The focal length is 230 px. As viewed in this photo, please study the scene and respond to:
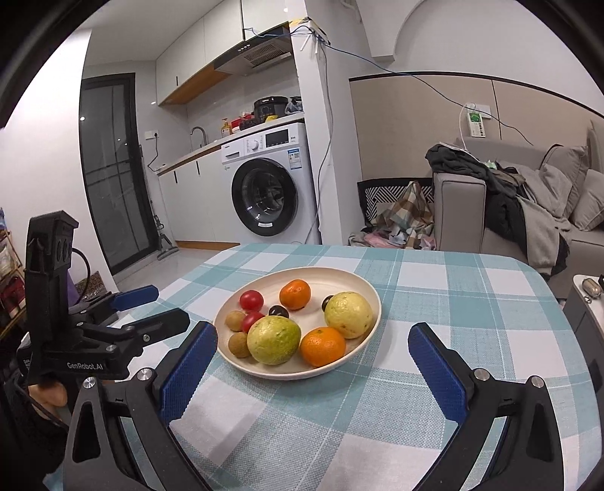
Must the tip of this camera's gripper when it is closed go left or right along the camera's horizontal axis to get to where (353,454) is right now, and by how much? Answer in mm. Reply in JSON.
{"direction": "right", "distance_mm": 29}

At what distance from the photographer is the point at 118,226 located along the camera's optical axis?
1.66 metres

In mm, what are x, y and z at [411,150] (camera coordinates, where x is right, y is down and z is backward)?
(664, -748, -1326)

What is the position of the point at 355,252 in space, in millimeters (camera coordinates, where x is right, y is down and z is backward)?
(81, -18, -439)

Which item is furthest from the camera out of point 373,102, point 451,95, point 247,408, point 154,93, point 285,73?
point 154,93

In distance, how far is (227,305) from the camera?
28.8cm

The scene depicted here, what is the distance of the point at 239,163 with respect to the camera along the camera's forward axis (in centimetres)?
128.6

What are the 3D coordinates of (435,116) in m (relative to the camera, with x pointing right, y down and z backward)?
(0.799, -0.947, -1.132)

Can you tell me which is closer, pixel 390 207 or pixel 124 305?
pixel 124 305

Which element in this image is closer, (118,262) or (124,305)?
(124,305)

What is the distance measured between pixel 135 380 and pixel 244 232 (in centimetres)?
157.5

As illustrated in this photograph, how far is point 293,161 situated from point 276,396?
116.4cm

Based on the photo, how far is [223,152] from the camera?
131.4 centimetres

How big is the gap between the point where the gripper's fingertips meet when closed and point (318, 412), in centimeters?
9.6

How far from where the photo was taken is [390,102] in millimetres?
1223

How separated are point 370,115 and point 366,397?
5.421ft

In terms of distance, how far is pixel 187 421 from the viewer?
15.5 centimetres

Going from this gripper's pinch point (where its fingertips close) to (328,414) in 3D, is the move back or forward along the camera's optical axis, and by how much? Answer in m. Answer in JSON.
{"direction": "forward", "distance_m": 0.031}

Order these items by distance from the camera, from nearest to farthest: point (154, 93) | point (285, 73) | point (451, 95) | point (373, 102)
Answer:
point (451, 95) < point (373, 102) < point (285, 73) < point (154, 93)

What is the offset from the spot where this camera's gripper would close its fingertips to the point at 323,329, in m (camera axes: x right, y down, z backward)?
(0.009, 0.026, -0.079)

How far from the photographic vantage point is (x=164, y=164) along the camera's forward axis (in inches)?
75.71

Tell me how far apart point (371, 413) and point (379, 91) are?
171.0cm

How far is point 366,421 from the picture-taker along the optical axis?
148mm

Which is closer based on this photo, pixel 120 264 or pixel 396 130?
pixel 396 130

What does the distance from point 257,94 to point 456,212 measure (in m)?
1.83

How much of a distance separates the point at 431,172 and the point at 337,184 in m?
0.71

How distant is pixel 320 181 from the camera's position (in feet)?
3.87
